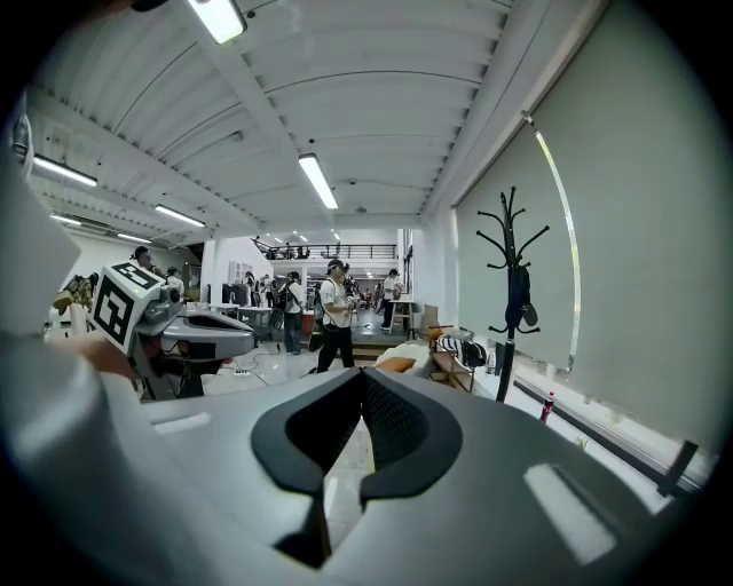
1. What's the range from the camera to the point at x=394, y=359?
217.4 centimetres
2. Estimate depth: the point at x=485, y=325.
167.1 centimetres
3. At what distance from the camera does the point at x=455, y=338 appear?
155.9 centimetres
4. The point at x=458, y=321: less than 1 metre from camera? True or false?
False
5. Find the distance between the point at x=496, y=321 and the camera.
147.0 centimetres
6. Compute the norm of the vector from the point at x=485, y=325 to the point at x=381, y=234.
377.5 centimetres
